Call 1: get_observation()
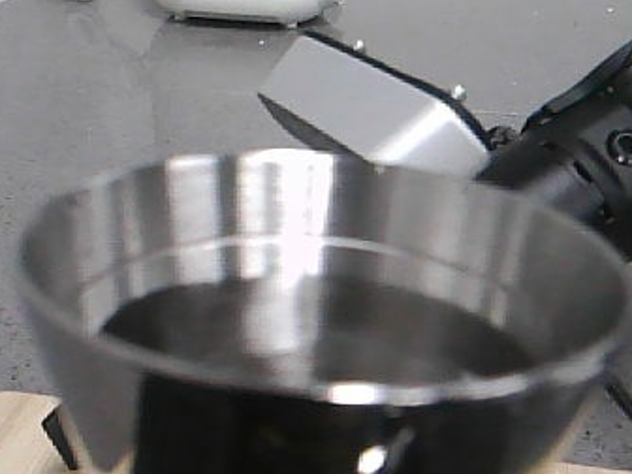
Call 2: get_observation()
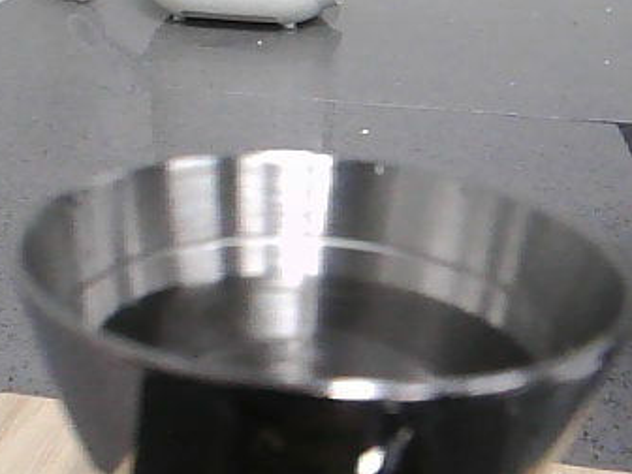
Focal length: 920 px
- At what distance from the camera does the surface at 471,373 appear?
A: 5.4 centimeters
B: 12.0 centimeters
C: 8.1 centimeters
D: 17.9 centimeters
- B: 12.0 centimeters
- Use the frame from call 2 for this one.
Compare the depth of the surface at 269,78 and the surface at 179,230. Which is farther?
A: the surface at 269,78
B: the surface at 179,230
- A: the surface at 269,78
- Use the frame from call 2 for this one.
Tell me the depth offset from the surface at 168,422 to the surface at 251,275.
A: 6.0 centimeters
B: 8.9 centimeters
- A: 6.0 centimeters
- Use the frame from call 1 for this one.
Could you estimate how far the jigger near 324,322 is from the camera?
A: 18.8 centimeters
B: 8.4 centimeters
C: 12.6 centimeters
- C: 12.6 centimeters
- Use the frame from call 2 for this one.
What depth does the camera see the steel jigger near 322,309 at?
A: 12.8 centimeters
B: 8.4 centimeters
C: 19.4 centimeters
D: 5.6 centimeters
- A: 12.8 centimeters
